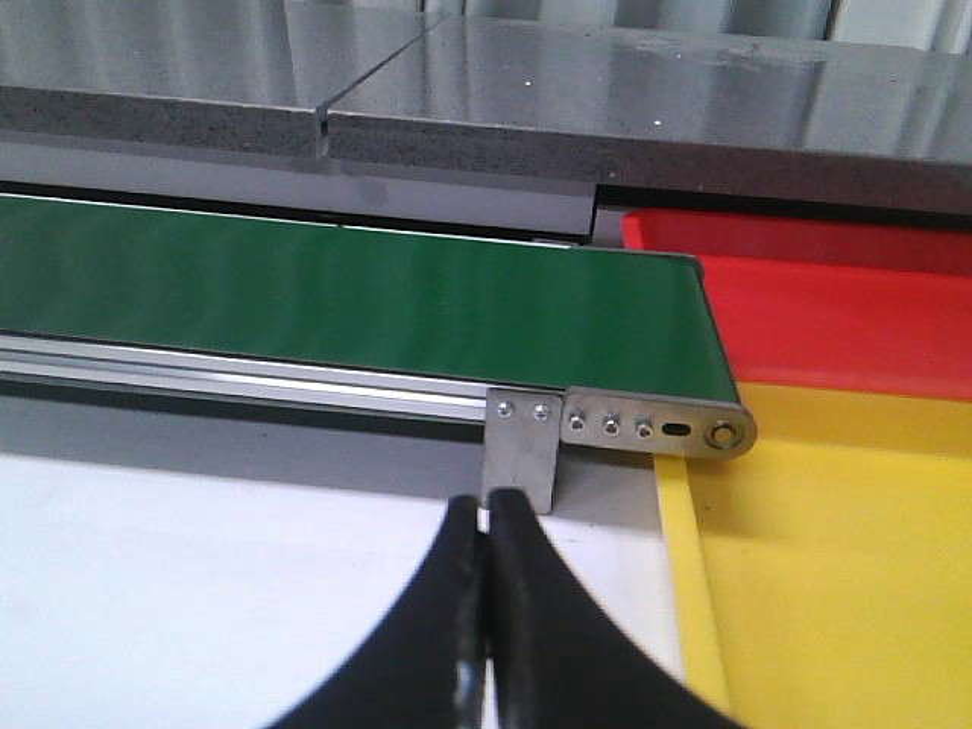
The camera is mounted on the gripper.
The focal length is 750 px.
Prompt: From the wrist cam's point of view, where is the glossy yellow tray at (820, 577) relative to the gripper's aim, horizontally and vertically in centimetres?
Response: right by 14.2 centimetres, down by 13.6 centimetres

